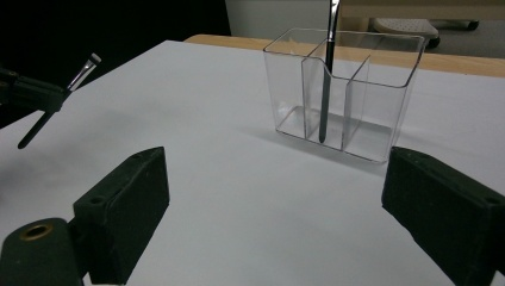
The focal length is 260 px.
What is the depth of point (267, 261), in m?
0.198
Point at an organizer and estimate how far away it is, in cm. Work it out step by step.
Location: (375, 57)
Opposite edges: (316, 143), (348, 32)
Span in pixels = √((348 - 316)² + (143 - 32)²) = 116 px
Physical span ≈ 11.4 cm
Distance from the camera = focal length × physical span / span in pixels = 260 × 11.4 / 116 = 25.6 cm
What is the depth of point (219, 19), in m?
1.592
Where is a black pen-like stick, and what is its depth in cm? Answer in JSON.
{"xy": [326, 98], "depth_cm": 23.5}
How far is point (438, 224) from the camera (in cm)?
7.4
